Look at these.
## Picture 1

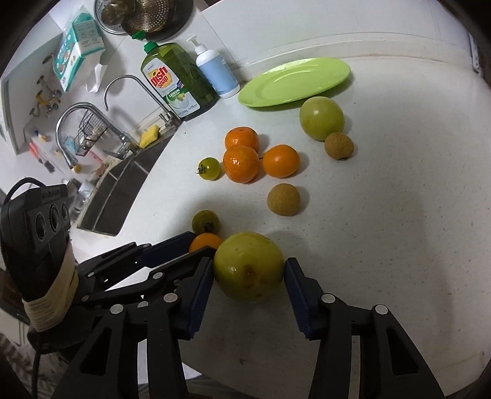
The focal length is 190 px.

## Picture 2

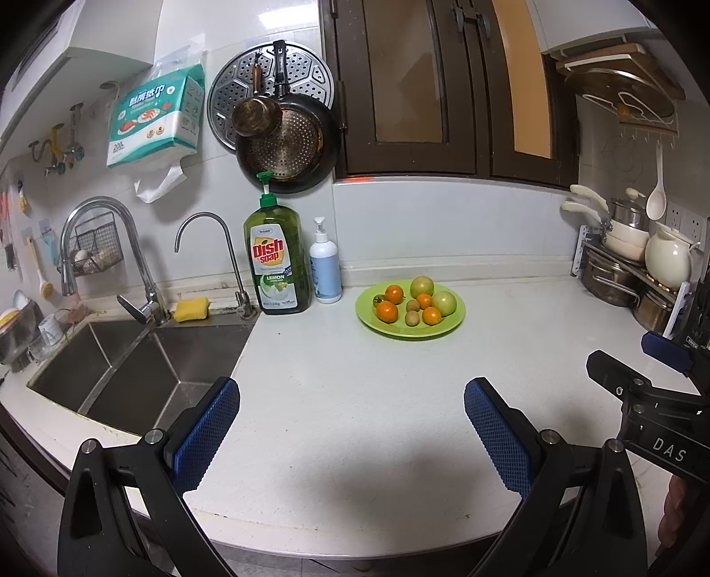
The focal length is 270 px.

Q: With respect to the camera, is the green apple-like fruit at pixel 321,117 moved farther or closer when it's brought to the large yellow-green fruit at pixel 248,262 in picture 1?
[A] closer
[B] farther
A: A
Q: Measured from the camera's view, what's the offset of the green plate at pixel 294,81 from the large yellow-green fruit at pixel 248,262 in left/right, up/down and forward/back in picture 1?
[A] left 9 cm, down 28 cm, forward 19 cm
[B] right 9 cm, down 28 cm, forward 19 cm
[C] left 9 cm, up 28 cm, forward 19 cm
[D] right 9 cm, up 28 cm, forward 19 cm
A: D
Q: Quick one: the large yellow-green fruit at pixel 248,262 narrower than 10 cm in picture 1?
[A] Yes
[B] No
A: A
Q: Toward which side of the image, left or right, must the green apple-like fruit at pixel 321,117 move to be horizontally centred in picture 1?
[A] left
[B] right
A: A
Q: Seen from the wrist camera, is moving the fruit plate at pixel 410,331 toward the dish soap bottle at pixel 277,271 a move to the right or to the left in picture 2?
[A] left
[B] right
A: A
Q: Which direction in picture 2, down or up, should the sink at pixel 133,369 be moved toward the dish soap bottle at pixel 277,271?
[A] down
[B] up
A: B
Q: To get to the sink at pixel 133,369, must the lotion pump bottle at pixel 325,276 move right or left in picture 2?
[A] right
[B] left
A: B
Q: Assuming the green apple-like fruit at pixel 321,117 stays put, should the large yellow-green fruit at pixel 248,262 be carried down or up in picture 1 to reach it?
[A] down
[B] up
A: B
